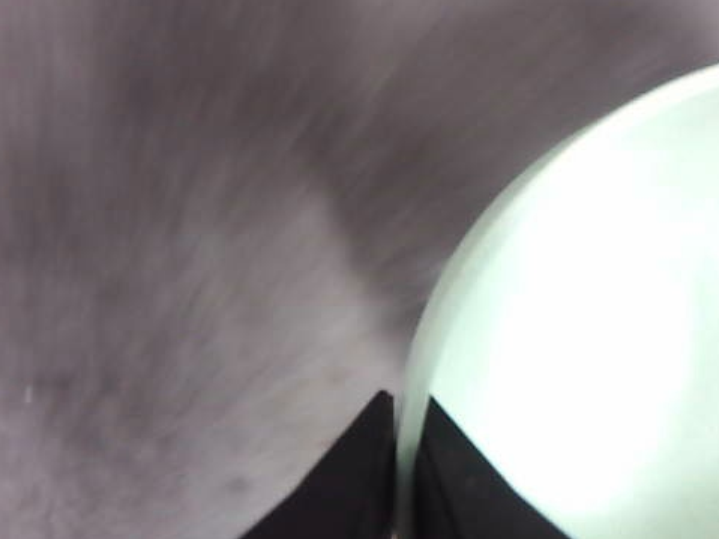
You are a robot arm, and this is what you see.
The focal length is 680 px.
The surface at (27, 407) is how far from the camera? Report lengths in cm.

20.5 cm

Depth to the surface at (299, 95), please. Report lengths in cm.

20.8 cm

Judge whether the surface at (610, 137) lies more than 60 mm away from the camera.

Yes

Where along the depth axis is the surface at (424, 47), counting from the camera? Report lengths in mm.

210 mm

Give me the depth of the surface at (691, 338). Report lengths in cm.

15.5 cm

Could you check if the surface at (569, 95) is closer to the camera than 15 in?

Yes

